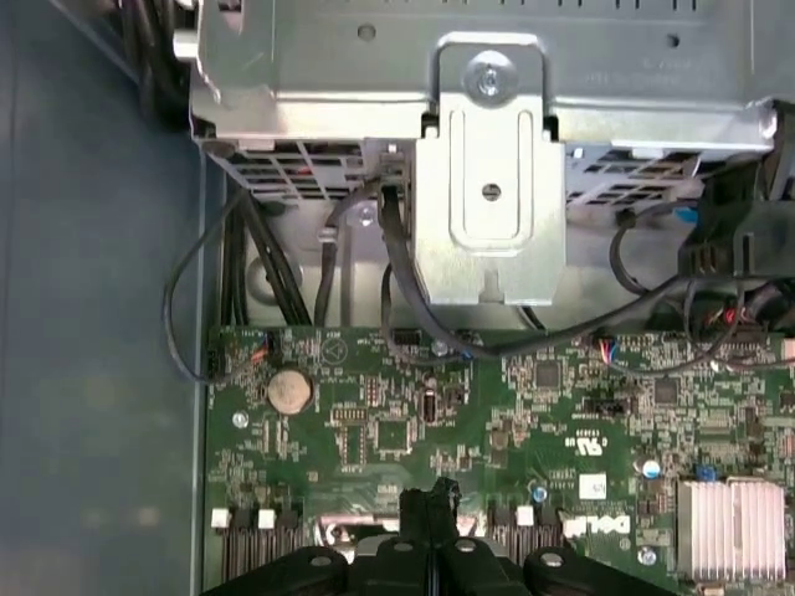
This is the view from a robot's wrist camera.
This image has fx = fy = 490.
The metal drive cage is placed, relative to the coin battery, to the right in this shot.
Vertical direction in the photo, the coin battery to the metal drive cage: up.
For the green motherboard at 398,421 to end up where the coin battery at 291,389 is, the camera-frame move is 50 millimetres to the left, 17 millimetres up and 6 millimetres back.
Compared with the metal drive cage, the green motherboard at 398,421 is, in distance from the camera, farther.
